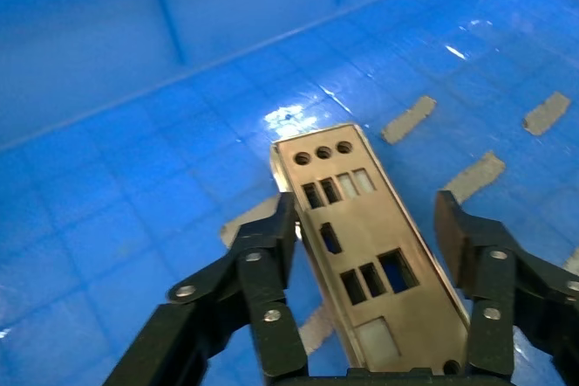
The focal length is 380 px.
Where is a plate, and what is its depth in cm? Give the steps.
Location: (362, 249)
Endpoints: (316, 277), (419, 231)
Size in the image = √((419 - 316)² + (277 - 231)²) = 113 px
True size ≈ 4.6 cm
Depth = focal length × true size / size in the image = 380 × 4.6 / 113 = 15.5 cm
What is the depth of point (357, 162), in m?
0.178
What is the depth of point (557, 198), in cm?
18.5
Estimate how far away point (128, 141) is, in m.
0.191
